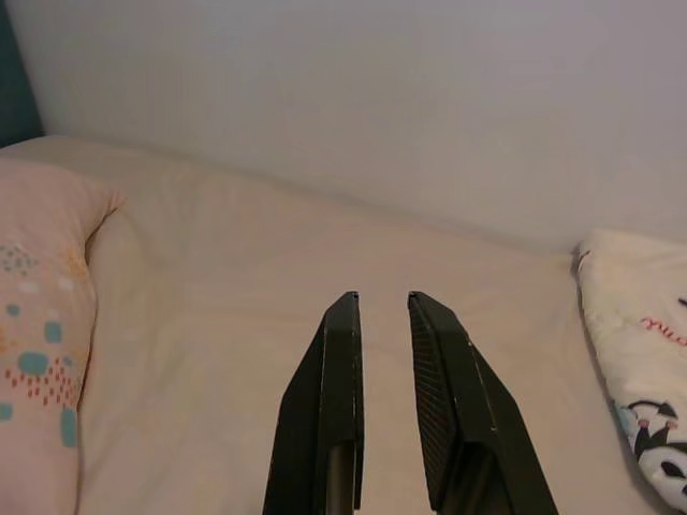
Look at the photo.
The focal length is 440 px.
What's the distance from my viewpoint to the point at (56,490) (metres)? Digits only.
0.379
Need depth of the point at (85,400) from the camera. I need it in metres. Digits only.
0.495
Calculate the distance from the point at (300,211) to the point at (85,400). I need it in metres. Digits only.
0.513
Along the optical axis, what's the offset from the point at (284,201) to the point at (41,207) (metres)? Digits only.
-0.302
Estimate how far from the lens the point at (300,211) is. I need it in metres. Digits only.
0.892
